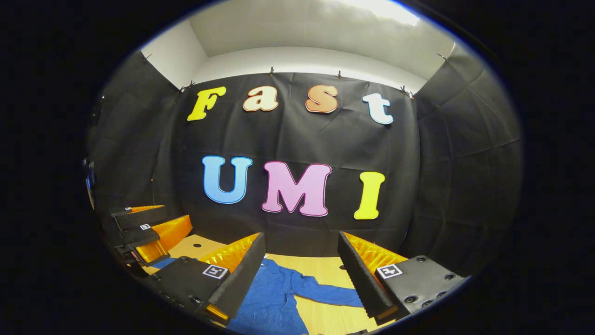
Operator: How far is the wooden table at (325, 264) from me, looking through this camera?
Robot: 657 millimetres
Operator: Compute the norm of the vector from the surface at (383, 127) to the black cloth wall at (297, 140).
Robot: 551 millimetres
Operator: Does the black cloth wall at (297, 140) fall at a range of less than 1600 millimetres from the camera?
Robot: yes
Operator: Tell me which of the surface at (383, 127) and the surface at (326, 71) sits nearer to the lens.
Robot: the surface at (383, 127)
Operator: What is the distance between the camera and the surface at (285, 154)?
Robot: 790 millimetres
